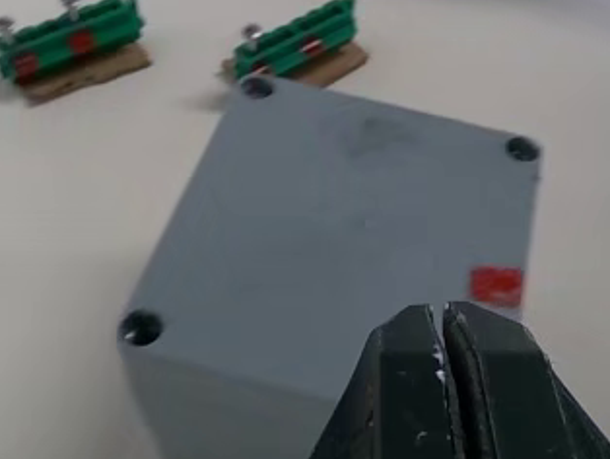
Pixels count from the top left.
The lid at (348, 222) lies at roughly 6.3 inches from the camera.
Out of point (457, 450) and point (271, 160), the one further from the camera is point (271, 160).
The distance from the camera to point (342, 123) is 7.0 inches.
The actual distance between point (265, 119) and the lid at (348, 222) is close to 1.4 inches.
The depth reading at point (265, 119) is 7.0 inches.
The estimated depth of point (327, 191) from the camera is 6.5 inches.
